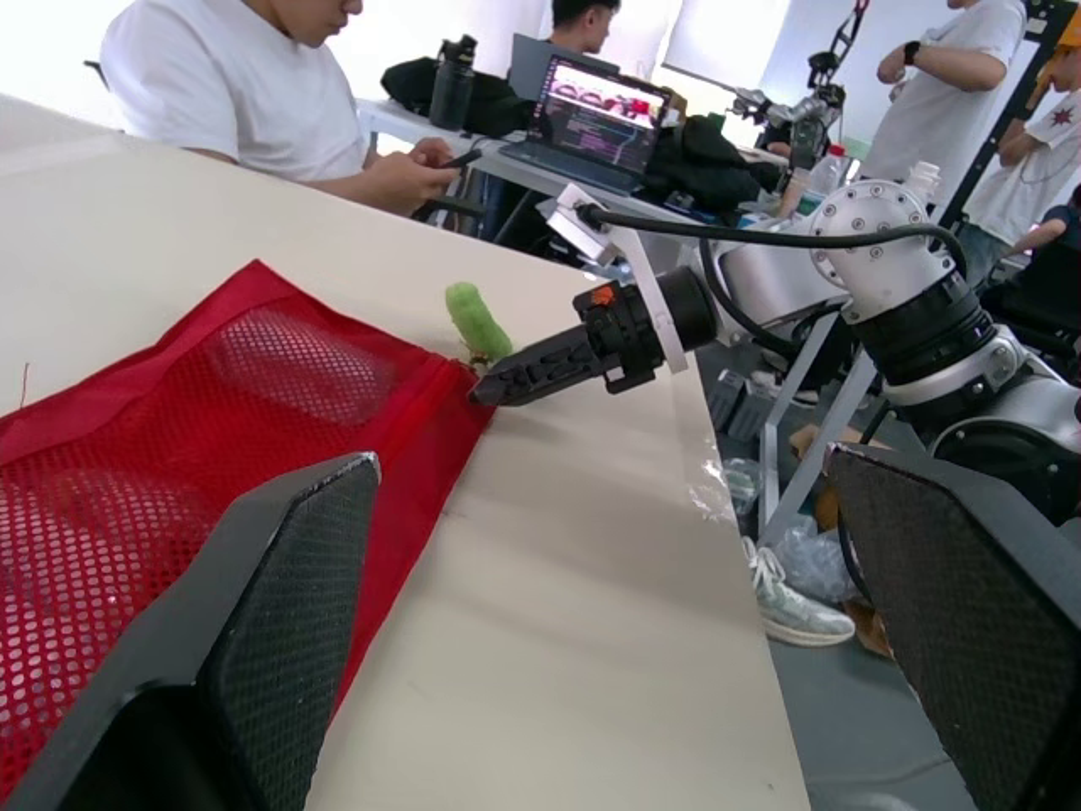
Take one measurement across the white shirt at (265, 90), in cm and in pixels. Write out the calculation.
Real size ≈ 36.1 cm
Edge pixels: (103, 42), (356, 117)
Apparent size = √((356 - 103)² + (117 - 42)²) = 264 px
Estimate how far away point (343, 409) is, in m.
0.33
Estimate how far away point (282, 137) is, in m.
0.92
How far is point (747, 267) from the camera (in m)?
0.34
